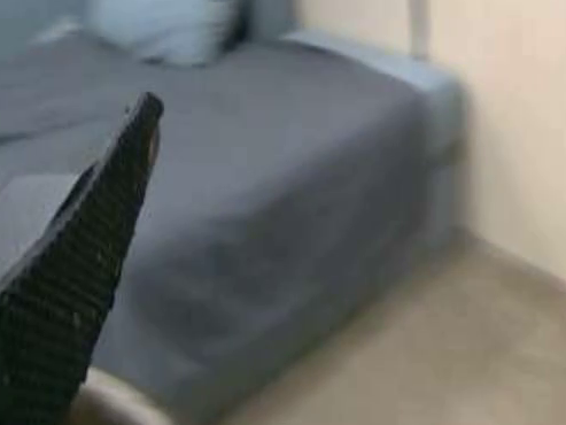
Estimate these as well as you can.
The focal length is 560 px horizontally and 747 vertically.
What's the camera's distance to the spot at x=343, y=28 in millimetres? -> 1352 millimetres
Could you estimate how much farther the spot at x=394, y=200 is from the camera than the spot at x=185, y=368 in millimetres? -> 189 millimetres
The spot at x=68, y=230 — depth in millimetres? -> 92 millimetres
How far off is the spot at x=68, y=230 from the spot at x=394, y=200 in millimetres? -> 926 millimetres
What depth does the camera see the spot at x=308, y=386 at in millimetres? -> 957 millimetres
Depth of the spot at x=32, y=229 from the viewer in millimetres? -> 92 millimetres
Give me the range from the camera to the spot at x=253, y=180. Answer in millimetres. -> 839 millimetres
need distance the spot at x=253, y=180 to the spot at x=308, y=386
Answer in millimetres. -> 289 millimetres
